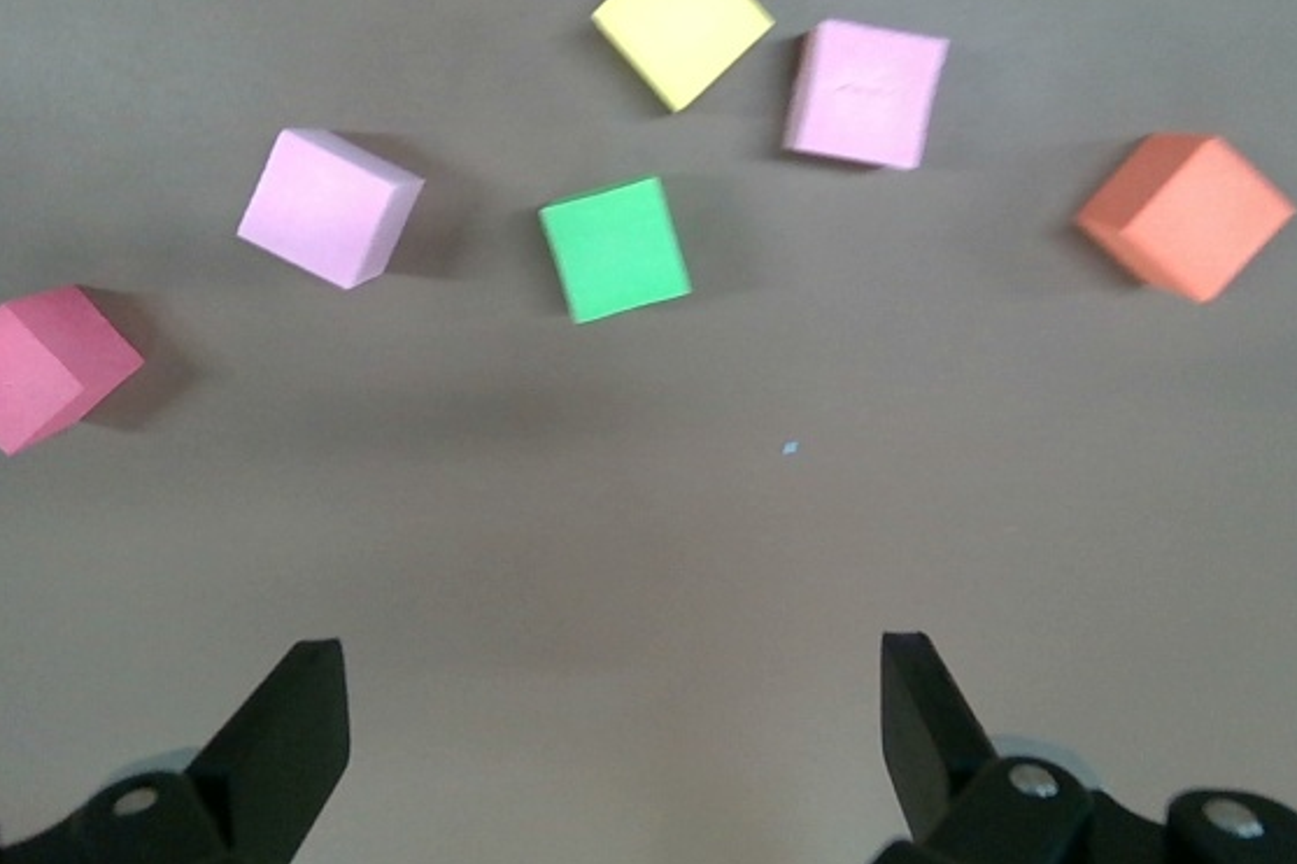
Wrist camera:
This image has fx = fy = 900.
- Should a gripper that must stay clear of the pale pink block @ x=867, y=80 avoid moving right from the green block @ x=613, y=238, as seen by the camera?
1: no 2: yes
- 2
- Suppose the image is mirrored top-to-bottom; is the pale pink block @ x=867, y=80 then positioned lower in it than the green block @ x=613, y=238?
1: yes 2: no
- 1
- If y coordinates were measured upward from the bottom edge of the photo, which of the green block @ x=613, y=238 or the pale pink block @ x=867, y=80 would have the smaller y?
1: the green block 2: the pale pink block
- 1
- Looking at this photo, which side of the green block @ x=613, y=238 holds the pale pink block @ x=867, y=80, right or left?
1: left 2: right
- 2
